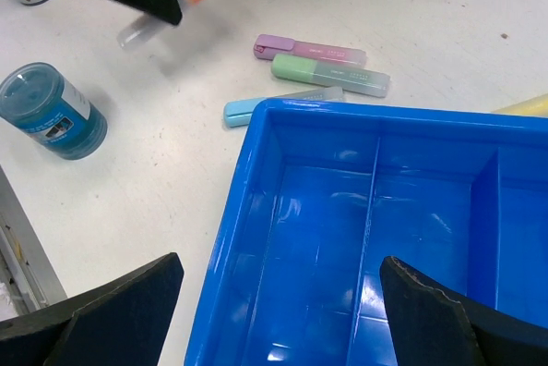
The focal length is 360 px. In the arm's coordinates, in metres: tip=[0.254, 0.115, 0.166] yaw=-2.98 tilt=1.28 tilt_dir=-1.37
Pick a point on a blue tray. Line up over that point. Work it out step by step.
Blue tray: at (476, 198)
Where the gripper would land: (310, 316)
Offset right in the picture ≈ 0.134 m
Offset up in the picture ≈ 0.086 m
Picture right, in the arm's axes = (cos(yaw), sin(yaw)) = (cos(-2.98), sin(-2.98)) = (-0.987, -0.161)
Picture up, in the arm's axes = (-sin(yaw), cos(yaw)) = (0.161, -0.987)
Move = offset right × picture right + offset up × picture up = 0.134 × (-0.987, -0.161) + 0.086 × (0.161, -0.987) = (-0.118, -0.106) m
New position = tip + move = (0.254, 0.115) + (-0.118, -0.106) = (0.136, 0.009) m
Length of the move = √((-0.118)² + (-0.106)²) = 0.159 m
Lined up already (within 0.02 m)? 0.159 ≥ 0.02, so no
